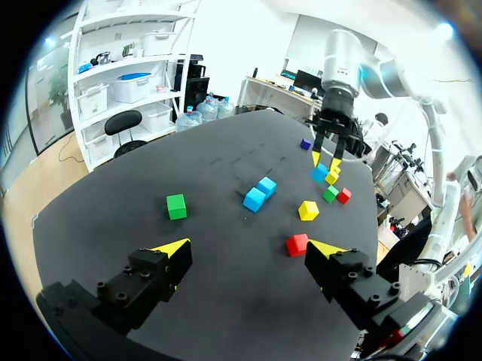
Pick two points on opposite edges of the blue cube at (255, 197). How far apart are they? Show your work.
Real size: about 3.9 cm
Opposite edges: (249, 208), (259, 191)
Apparent size = sqrt((259 - 249)^2 + (208 - 191)^2) = 20 px
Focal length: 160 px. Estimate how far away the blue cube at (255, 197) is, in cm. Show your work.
Depth = focal length * real size / apparent size = 160 * 3.9 / 20 = 31.2 cm
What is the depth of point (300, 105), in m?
2.842
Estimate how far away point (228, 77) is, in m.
2.222
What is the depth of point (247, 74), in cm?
242.0
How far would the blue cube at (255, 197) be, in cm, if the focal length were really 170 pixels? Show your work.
Depth = focal length * real size / apparent size = 170 * 3.9 / 20 = 33.1 cm
